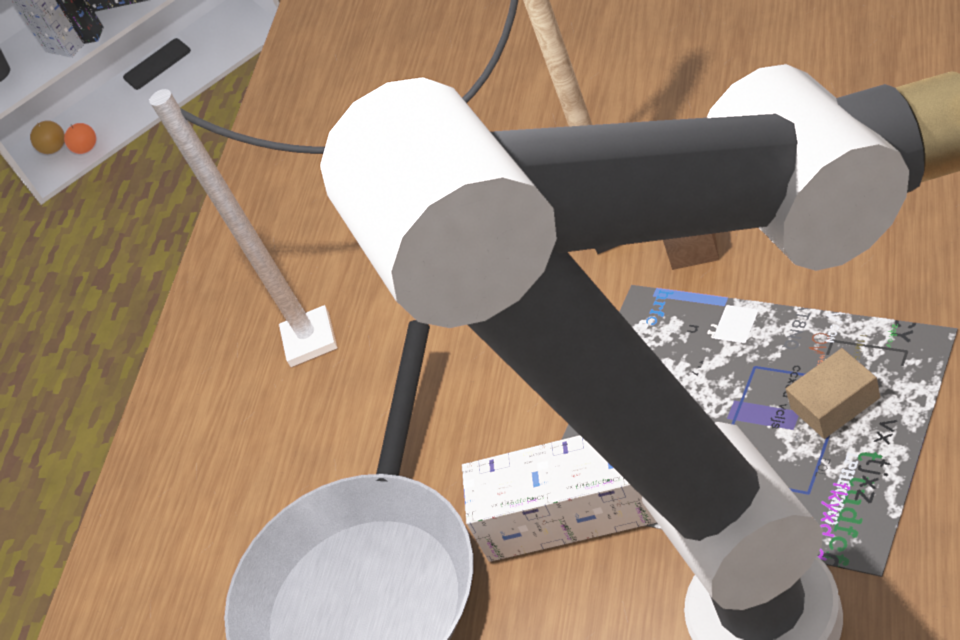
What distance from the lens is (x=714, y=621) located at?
1.260 m

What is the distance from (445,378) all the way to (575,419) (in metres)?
0.598

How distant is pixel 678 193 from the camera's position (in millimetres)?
907

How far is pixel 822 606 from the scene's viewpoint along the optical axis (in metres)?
1.239

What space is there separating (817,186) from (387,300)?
2.534 ft

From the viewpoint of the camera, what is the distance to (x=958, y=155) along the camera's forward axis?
1.007 m

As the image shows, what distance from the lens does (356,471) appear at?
60.01 inches

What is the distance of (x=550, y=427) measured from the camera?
1.485 meters

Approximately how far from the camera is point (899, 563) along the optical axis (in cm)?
128.1

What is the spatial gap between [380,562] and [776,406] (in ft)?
1.306

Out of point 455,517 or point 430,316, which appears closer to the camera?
point 430,316

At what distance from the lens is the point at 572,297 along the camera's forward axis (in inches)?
35.31

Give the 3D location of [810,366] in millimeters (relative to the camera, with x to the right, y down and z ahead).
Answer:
(310, 44, 1433)

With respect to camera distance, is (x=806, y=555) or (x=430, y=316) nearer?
(x=430, y=316)

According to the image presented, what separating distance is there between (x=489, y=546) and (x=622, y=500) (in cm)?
13.2

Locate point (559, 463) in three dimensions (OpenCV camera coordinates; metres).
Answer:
(0.071, 0.128, 1.366)

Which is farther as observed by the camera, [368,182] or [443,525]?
[443,525]

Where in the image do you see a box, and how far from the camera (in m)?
[547,499], 1.345 m
